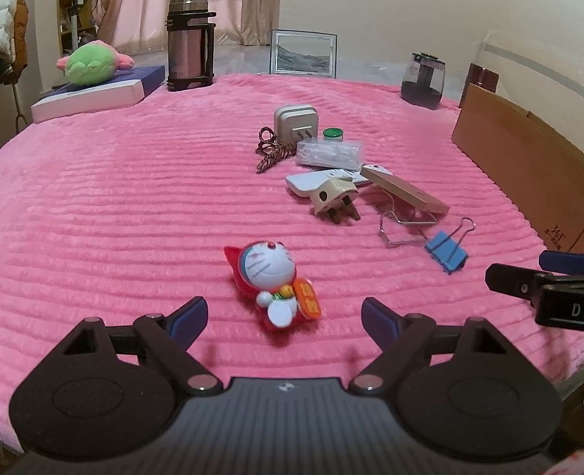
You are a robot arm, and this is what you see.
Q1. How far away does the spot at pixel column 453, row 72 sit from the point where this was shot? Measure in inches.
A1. 52.4 inches

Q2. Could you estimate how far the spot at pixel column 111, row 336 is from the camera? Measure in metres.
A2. 0.080 metres

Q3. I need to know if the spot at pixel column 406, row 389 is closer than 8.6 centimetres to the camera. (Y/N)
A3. Y

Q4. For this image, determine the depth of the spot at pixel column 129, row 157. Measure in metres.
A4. 0.363 metres

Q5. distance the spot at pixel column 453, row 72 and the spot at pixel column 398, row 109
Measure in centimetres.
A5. 125.9 centimetres

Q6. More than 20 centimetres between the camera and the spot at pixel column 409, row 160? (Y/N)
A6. Y

